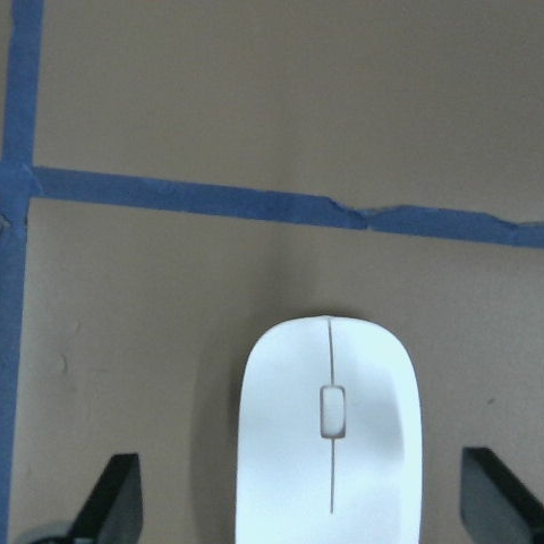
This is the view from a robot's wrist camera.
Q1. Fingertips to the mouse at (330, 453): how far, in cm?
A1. 1.2 cm away.

